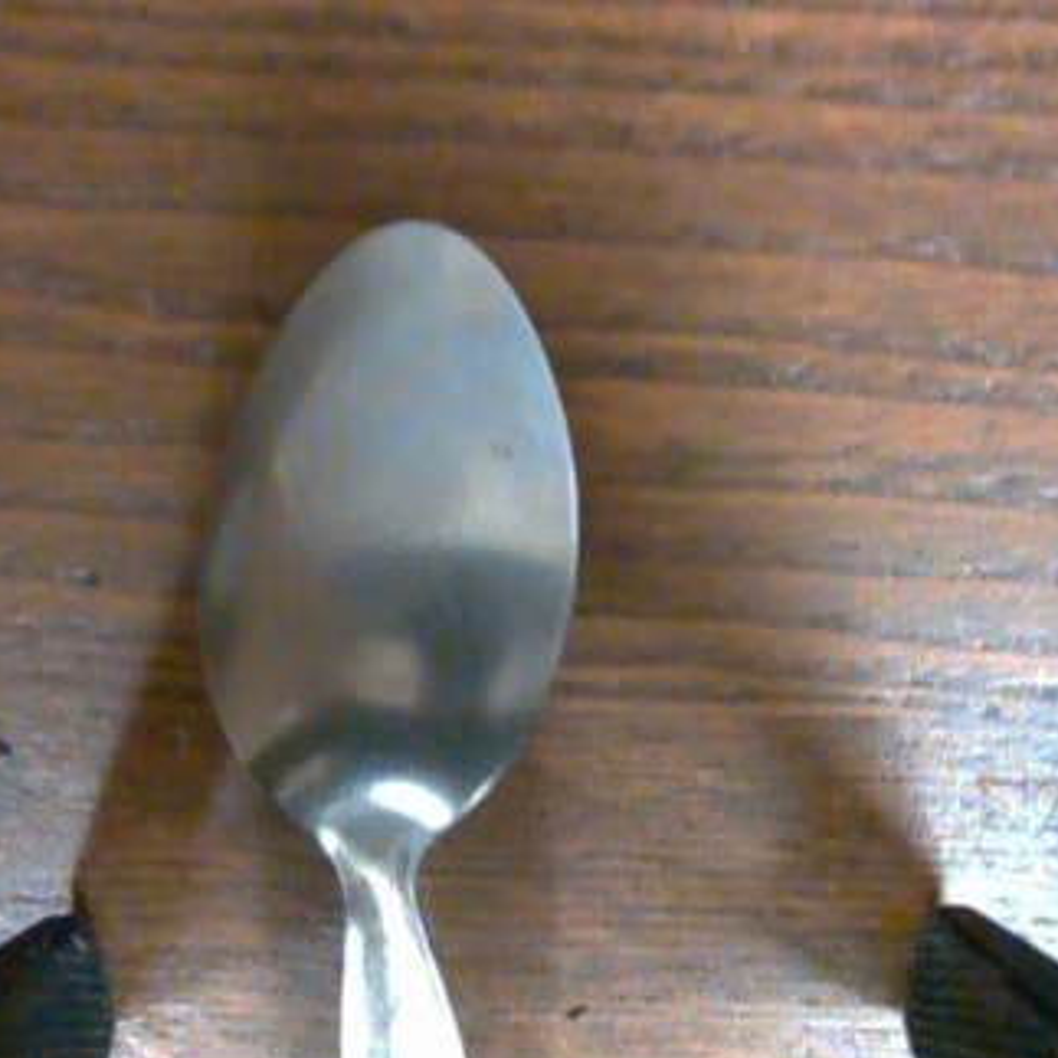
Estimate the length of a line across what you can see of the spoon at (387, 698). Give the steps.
Physical size ≈ 2.6 cm
Endpoints: (204, 670), (531, 721)
Size in the image = √((531 − 204)² + (721 − 670)²) = 331 px
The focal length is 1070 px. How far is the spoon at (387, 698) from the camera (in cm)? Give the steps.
Distance = focal length × physical size ÷ size in the image = 1070 × 2.6 ÷ 331 = 8.4 cm
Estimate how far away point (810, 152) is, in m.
0.078
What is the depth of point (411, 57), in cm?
7.7
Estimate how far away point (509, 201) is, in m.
0.079
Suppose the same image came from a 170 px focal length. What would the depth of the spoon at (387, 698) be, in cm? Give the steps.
Distance = focal length × physical size ÷ size in the image = 170 × 2.6 ÷ 331 = 1.3 cm
